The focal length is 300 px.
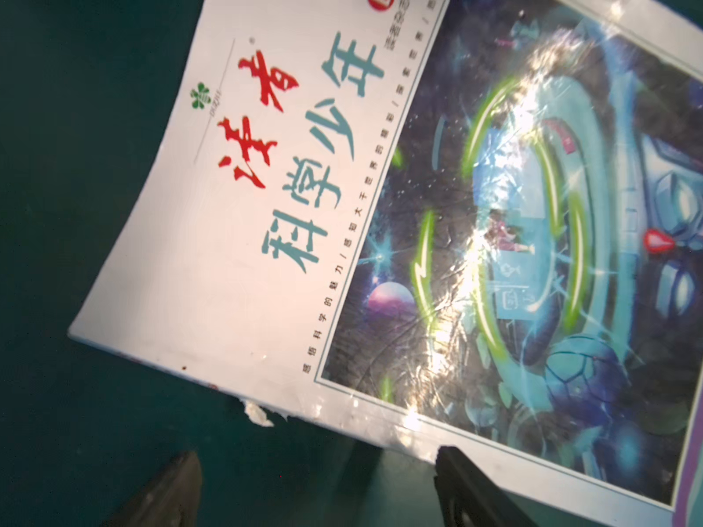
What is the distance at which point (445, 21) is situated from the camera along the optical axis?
0.127m

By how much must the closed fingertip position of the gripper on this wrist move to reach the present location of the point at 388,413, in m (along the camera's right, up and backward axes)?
(0.024, 0.000, -0.019)

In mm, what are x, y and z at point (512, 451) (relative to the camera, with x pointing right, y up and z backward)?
(63, -70, -122)

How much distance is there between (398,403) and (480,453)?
3.8 cm

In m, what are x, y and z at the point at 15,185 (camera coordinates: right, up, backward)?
(-0.120, 0.026, -0.093)

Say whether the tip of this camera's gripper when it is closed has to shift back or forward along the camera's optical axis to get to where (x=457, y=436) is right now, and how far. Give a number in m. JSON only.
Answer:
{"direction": "forward", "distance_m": 0.024}

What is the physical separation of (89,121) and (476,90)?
0.150m

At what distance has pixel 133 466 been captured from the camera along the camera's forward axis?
9.4 cm

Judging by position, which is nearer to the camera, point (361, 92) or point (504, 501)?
point (504, 501)

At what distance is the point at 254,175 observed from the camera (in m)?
0.108

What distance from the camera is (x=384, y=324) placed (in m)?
0.114

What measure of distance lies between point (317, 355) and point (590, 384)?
114 mm

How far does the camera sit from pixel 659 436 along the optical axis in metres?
0.137

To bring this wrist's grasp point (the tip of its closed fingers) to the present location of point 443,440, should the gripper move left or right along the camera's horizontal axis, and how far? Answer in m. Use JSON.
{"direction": "right", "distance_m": 0.045}

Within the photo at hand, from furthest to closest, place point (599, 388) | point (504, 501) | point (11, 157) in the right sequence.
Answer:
point (599, 388) → point (11, 157) → point (504, 501)

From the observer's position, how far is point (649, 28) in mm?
147

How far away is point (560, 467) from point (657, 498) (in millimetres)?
47

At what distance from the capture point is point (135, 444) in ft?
0.310

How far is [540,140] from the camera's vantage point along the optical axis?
133 millimetres

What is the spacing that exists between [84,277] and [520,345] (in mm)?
168

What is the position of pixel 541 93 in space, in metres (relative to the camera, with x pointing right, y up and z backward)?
(0.078, 0.066, -0.134)

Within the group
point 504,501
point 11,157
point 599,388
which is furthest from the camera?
point 599,388

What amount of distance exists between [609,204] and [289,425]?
15.6cm

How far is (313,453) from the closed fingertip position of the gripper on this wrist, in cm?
1.9

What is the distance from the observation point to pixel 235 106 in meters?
0.108

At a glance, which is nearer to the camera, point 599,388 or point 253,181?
point 253,181

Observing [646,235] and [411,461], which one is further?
[646,235]
